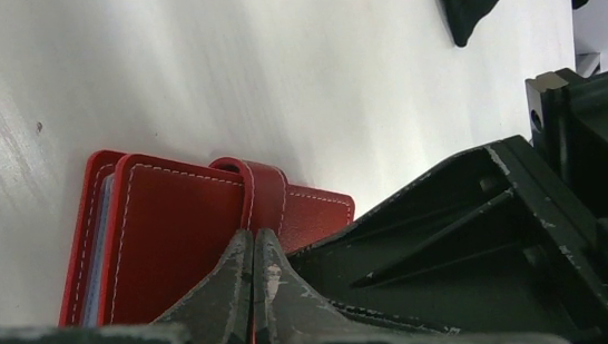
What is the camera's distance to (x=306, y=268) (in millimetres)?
149

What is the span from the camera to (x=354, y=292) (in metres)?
0.133

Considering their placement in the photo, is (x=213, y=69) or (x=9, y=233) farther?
(x=213, y=69)

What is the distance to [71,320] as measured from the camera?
0.128 m

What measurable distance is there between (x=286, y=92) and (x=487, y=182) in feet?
0.278

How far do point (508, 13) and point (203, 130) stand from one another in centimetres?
27.7

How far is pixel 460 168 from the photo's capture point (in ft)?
0.460

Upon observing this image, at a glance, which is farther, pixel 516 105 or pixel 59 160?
pixel 516 105

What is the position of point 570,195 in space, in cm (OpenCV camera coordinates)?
(6.0, 0.5, 11.4)

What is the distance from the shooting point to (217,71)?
0.165 m

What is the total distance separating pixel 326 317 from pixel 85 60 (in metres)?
0.098

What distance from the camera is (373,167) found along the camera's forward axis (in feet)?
0.786

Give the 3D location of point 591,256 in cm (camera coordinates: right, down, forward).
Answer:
(5.6, 1.7, 9.9)

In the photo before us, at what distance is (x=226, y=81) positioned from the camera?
0.168 m

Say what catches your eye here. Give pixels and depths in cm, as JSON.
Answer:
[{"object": "card holder", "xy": [172, 235], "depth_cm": 13.6}]

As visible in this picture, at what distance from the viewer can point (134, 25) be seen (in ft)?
0.459

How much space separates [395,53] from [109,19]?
153 mm

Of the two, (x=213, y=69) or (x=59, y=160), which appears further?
(x=213, y=69)
